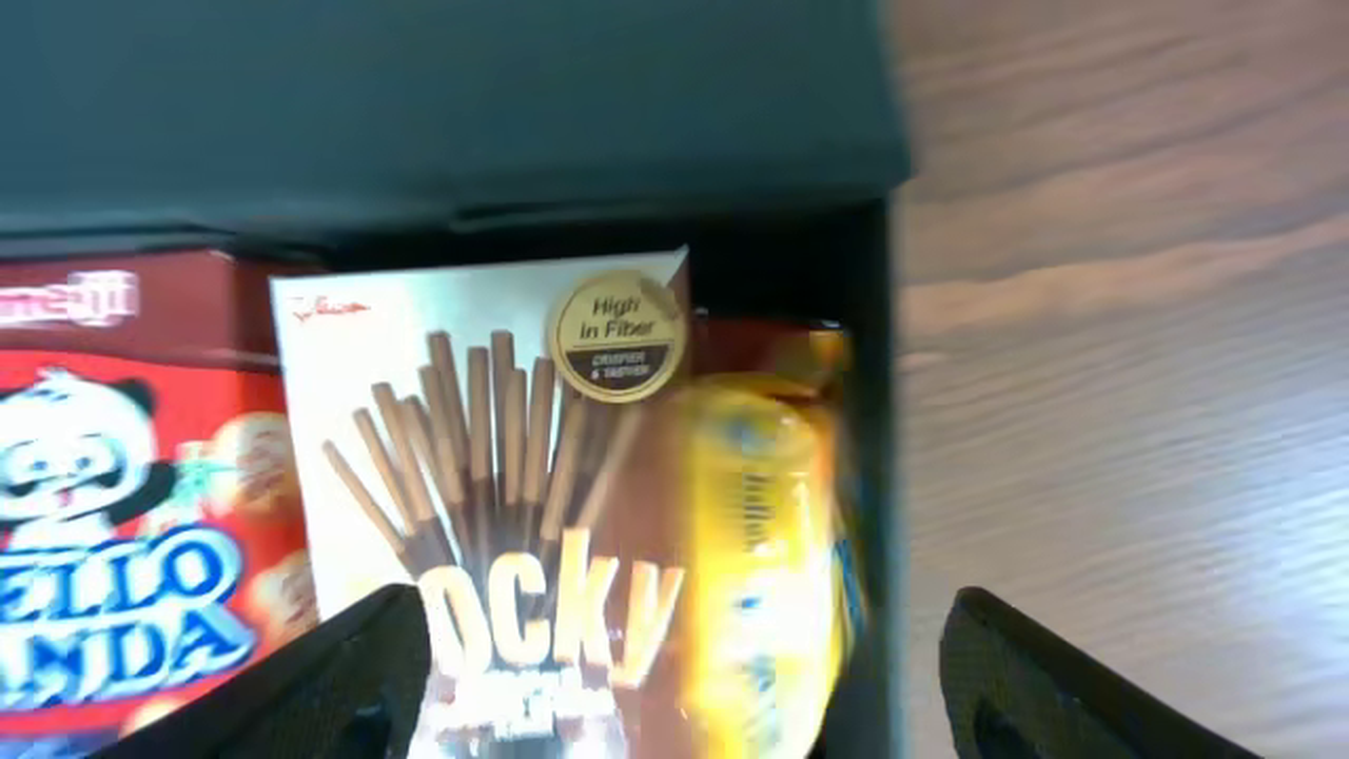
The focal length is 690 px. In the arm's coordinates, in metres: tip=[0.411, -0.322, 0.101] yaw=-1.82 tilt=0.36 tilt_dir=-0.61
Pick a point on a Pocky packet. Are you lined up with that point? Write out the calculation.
Pocky packet: at (506, 526)
Spot straight below the gripper: (650, 535)
Offset right in the image: about -0.027 m
Offset up in the image: about 0.001 m
Image right, in the arm's axes = (cos(yaw), sin(yaw)) = (cos(-1.82), sin(-1.82)) = (-0.247, -0.969)
Image up, in the arm's axes = (-sin(yaw), cos(yaw)) = (0.969, -0.247)
Move = offset right * image right + offset up * image up = -0.027 * (-0.247, -0.969) + 0.001 * (0.969, -0.247) = (0.008, 0.026) m
Target = tip + move = (0.411, -0.322) + (0.008, 0.026) = (0.419, -0.296) m
Length of the move = sqrt(0.008^2 + 0.026^2) = 0.027 m
Lined up (within 0.02 m)? 0.027 >= 0.02, so no
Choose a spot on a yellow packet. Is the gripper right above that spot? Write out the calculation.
Yellow packet: at (770, 526)
Spot straight below the gripper: (650, 535)
Offset right in the image: about 0.022 m
Offset up in the image: about 0.002 m
Image right, in the arm's axes = (cos(yaw), sin(yaw)) = (cos(-1.82), sin(-1.82)) = (-0.247, -0.969)
Image up, in the arm's axes = (-sin(yaw), cos(yaw)) = (0.969, -0.247)
Move = offset right * image right + offset up * image up = 0.022 * (-0.247, -0.969) + 0.002 * (0.969, -0.247) = (-0.003, -0.022) m
Target = tip + move = (0.411, -0.322) + (-0.003, -0.022) = (0.408, -0.344) m
Length of the move = sqrt((-0.003)^2 + (-0.022)^2) = 0.022 m
Lined up (within 0.02 m)? 0.022 >= 0.02, so no
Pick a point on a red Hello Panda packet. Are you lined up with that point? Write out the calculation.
Red Hello Panda packet: at (127, 526)
Spot straight below the gripper: (650, 535)
Offset right in the image: about -0.094 m
Offset up in the image: about 0.003 m
Image right, in the arm's axes = (cos(yaw), sin(yaw)) = (cos(-1.82), sin(-1.82)) = (-0.247, -0.969)
Image up, in the arm's axes = (-sin(yaw), cos(yaw)) = (0.969, -0.247)
Move = offset right * image right + offset up * image up = -0.094 * (-0.247, -0.969) + 0.003 * (0.969, -0.247) = (0.026, 0.090) m
Target = tip + move = (0.411, -0.322) + (0.026, 0.090) = (0.437, -0.232) m
Length of the move = sqrt(0.026^2 + 0.090^2) = 0.094 m
Lined up (within 0.02 m)? 0.094 >= 0.02, so no
